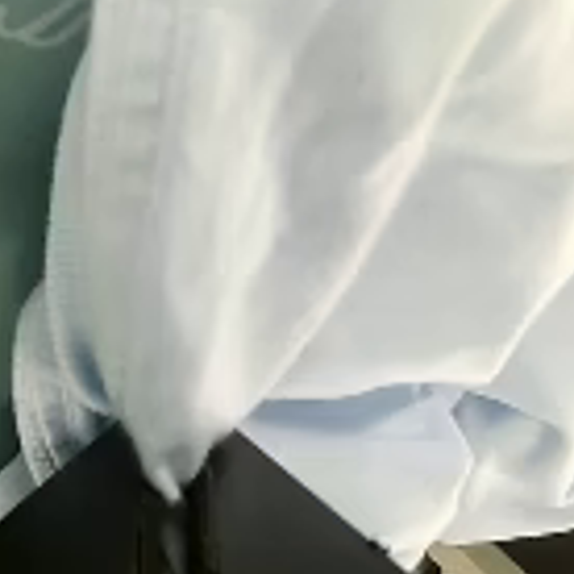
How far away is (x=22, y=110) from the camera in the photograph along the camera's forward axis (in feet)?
0.53

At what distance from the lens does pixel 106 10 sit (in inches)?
6.32

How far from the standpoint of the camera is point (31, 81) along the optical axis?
0.16 metres

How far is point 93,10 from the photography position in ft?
0.53

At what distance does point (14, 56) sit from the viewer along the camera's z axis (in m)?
0.16

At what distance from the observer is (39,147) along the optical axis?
17.0 cm

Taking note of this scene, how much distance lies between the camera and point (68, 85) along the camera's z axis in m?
0.17

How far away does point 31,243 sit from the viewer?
0.587 ft
